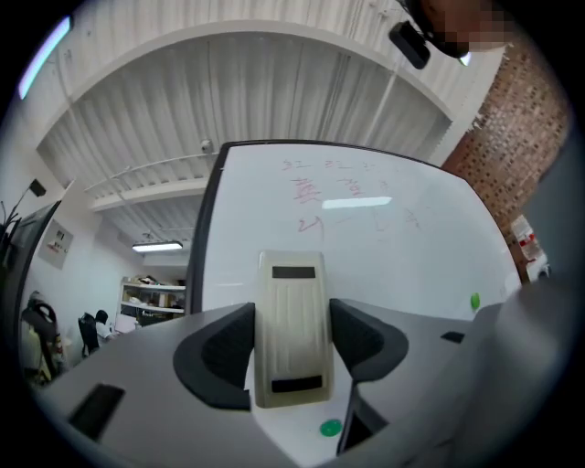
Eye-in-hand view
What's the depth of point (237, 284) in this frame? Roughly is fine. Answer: 5 in
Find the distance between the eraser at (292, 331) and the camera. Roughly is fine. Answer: 4 in
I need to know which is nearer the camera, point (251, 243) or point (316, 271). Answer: Point (316, 271)
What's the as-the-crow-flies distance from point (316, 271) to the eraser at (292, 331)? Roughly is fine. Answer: 2 in
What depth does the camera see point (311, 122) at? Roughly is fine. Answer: 49 in
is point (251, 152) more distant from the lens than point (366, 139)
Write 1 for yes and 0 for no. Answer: 0
